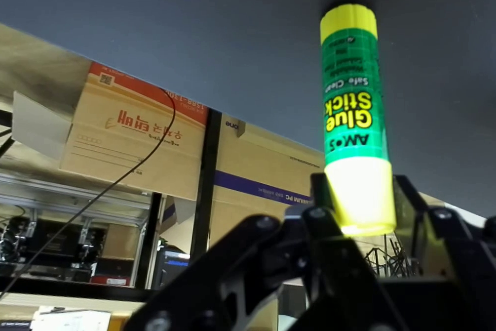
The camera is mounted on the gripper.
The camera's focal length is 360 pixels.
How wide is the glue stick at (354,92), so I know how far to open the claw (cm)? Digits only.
2.8
